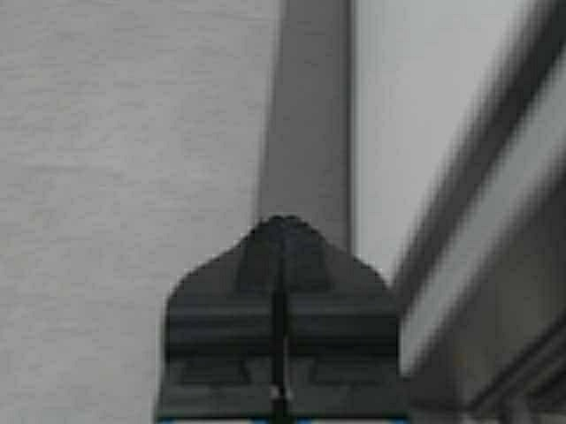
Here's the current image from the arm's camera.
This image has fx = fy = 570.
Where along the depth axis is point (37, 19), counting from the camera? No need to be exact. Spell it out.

one hundred fifty-nine centimetres

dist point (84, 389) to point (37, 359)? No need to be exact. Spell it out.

eleven centimetres

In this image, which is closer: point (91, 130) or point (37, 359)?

point (37, 359)

